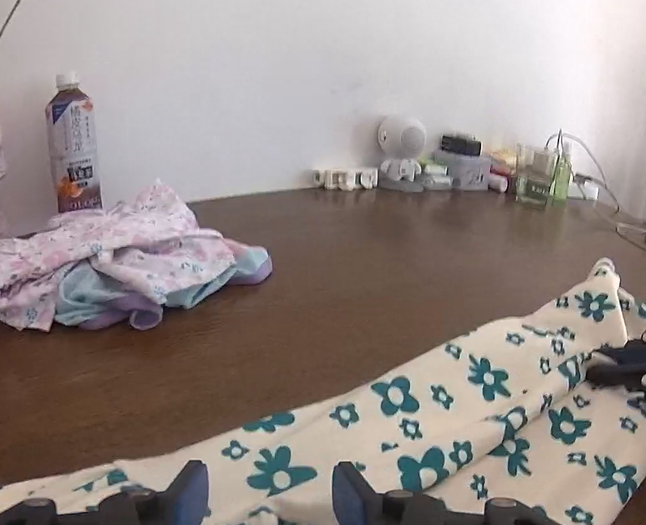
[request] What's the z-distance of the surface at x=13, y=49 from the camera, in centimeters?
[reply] 48.5 centimeters
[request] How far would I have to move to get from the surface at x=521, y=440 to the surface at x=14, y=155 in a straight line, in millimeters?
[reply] 647 millimeters
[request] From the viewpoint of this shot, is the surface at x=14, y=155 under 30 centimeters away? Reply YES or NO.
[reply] NO
